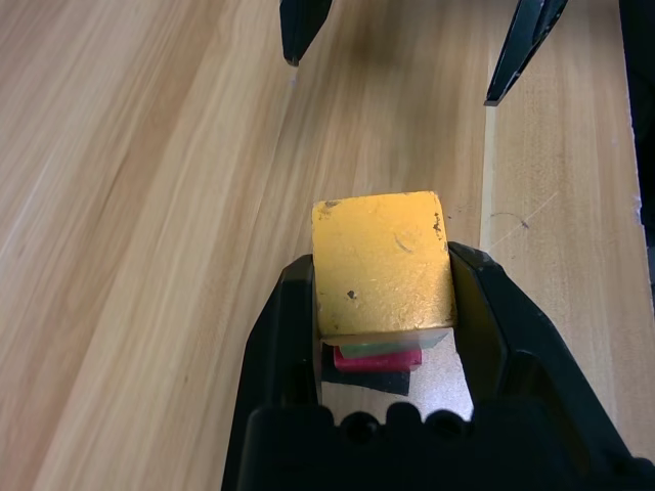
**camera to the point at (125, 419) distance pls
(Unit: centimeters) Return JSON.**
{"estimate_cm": 21.5}

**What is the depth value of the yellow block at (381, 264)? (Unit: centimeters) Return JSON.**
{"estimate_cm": 11.7}

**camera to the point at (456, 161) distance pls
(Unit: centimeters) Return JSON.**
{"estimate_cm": 25.4}

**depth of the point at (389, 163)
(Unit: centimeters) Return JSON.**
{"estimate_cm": 25.9}

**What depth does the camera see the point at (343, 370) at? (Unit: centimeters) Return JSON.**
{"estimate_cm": 20.8}

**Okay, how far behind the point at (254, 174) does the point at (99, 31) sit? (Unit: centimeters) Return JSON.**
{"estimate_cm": 6.6}

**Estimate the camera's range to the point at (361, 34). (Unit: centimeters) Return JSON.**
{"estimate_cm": 30.2}

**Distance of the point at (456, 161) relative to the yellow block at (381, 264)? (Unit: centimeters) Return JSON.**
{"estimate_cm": 16.3}

